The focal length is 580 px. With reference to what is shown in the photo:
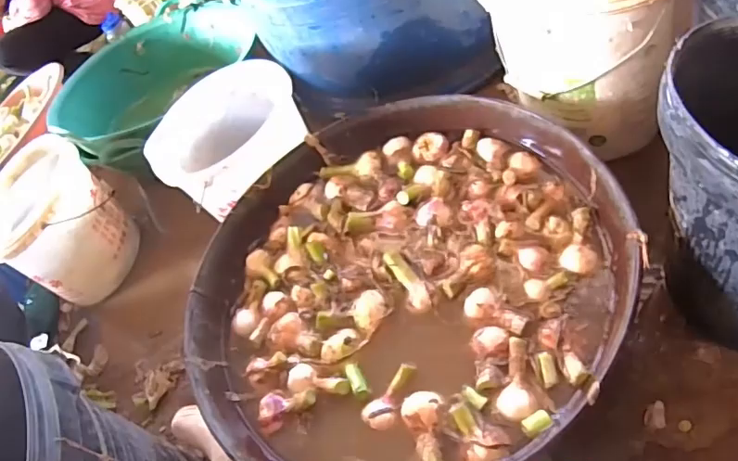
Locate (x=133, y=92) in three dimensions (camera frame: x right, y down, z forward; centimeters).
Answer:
(-64.7, -39.0, 145.8)

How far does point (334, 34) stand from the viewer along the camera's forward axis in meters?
0.972

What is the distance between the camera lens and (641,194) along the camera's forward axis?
1159 millimetres

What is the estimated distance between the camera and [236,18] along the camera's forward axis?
4.758 feet

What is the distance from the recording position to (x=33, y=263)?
104.0 centimetres

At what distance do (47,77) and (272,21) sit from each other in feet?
3.888

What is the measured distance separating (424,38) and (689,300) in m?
0.630

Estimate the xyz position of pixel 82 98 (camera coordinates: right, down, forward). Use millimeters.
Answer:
(-768, -374, 1382)

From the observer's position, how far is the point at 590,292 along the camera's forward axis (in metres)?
0.661

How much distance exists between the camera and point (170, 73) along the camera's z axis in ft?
4.890

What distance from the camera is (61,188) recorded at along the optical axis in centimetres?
101.0

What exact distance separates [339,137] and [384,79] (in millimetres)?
239

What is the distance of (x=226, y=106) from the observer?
1.077 meters

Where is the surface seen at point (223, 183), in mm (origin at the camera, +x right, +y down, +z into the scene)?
(-234, -79, 902)

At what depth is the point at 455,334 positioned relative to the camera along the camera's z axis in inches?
27.40
